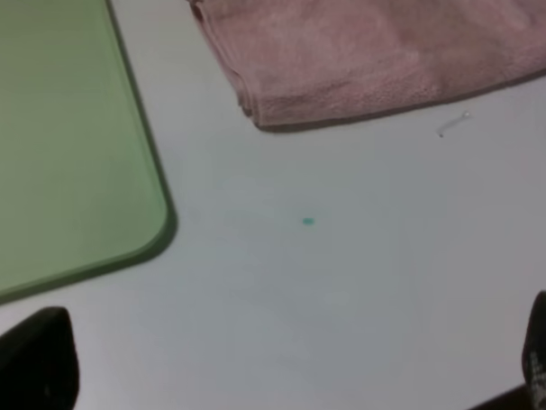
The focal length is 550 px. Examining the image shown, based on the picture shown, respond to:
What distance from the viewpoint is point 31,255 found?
0.38m

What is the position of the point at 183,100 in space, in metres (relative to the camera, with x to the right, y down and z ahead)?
(-0.077, -0.089, 0.469)

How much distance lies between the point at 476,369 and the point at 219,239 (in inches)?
7.55

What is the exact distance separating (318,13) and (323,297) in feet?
0.92

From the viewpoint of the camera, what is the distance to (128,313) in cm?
36.5

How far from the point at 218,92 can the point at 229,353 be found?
0.23 meters

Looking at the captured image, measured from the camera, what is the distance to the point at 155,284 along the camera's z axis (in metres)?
0.38

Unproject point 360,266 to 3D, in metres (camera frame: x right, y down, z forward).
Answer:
(0.063, 0.044, 0.391)

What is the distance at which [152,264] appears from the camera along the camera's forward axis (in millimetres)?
384

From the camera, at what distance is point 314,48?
19.23 inches

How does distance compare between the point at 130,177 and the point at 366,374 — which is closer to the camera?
the point at 366,374

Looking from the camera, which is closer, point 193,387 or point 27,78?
point 193,387

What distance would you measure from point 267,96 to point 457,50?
17.9 centimetres

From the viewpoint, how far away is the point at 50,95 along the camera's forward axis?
463 millimetres

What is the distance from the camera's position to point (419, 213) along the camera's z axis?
16.43 inches

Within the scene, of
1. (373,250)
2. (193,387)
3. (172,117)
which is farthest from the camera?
(172,117)

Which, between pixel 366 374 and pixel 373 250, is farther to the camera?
pixel 373 250

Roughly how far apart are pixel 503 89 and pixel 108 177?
34.9cm

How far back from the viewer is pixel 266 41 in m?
0.49

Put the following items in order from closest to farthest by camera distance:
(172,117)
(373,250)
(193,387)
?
(193,387) → (373,250) → (172,117)

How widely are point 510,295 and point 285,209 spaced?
0.554ft

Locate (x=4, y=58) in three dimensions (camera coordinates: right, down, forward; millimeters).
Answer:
(-235, -128, 483)

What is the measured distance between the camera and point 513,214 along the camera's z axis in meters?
0.42
